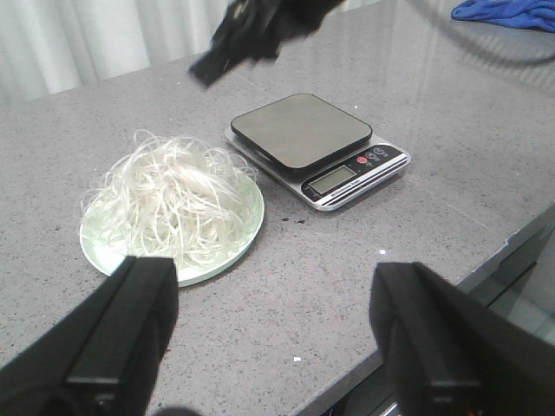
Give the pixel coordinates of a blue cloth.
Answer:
(507, 11)

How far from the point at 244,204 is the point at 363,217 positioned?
0.416 feet

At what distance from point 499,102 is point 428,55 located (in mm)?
197

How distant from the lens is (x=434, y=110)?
62.3 centimetres

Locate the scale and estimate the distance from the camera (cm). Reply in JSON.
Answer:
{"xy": [303, 130], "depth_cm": 52.2}

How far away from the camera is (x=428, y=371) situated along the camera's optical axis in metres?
0.076

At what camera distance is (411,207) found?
460 mm

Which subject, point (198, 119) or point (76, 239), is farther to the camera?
point (198, 119)

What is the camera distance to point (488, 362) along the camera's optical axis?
0.074 m

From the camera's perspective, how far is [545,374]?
66mm

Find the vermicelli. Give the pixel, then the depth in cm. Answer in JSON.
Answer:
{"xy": [178, 195], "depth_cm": 38.5}

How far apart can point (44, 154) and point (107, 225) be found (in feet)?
0.661

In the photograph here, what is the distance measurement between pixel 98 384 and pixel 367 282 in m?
0.338

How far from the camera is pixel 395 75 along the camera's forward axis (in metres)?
0.719

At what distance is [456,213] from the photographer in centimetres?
45.1

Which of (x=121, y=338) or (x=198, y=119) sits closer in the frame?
(x=121, y=338)

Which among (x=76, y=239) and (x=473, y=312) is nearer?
(x=473, y=312)

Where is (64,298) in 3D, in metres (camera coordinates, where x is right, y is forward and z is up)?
(-0.191, 0.383, -0.098)

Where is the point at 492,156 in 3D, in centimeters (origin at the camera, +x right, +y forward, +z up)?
(26.5, 52.9, 4.0)

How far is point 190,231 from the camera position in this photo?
0.387 metres
